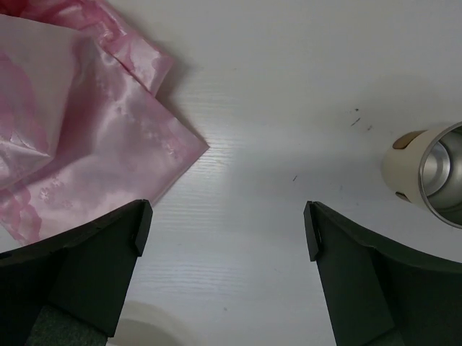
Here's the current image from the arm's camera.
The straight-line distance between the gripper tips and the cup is 15 centimeters.
